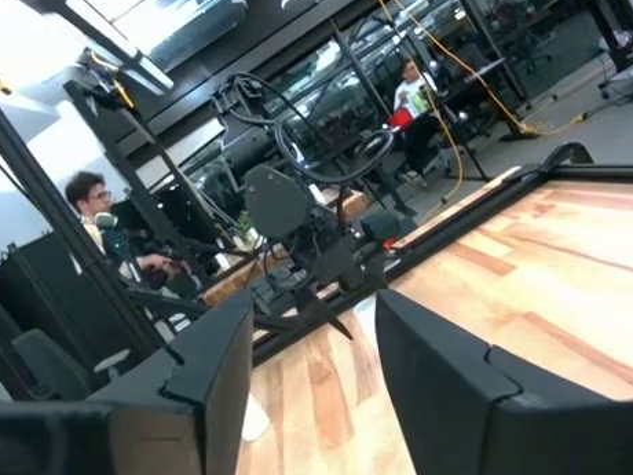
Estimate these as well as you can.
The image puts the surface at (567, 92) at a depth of 15.4 feet.
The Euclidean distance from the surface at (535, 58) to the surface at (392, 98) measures 4.8 feet.
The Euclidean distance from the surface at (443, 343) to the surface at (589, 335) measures 1.3 feet.
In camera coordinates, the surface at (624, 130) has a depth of 10.5 feet.
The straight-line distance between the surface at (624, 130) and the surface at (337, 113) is 7.8 feet.
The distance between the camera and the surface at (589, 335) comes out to 1.3 feet.
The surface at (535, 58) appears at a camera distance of 15.0 feet.
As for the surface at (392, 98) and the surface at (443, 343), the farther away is the surface at (392, 98).
